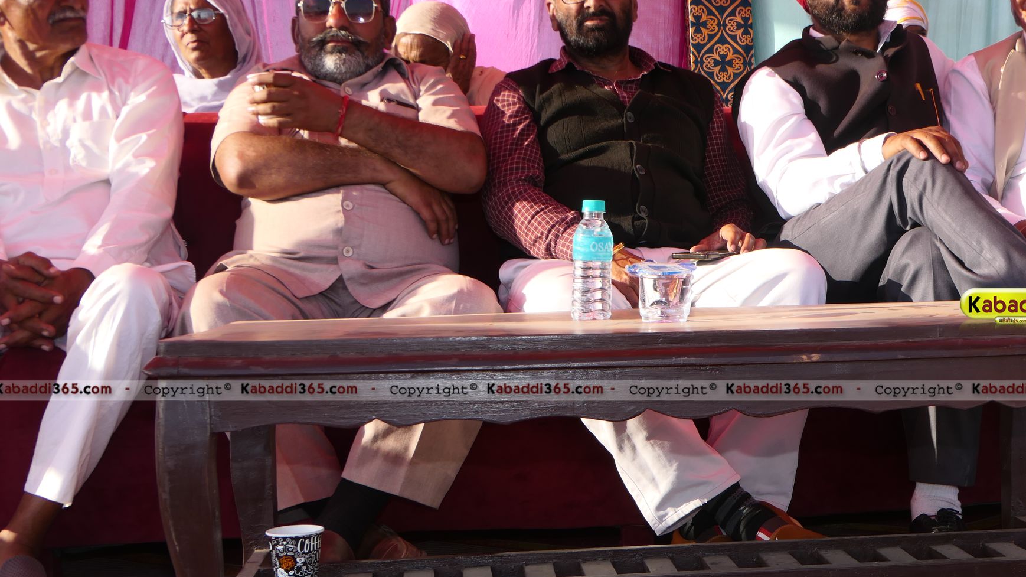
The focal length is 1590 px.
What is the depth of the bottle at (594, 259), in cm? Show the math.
Edge pixels: (594, 199), (591, 320)
Real size ≈ 15.8 cm
Size in the image = √((594 - 591)² + (320 - 199)²) = 121 px
Distance from the camera = focal length · real size / size in the image = 1590 · 15.8 / 121 = 207.6 cm
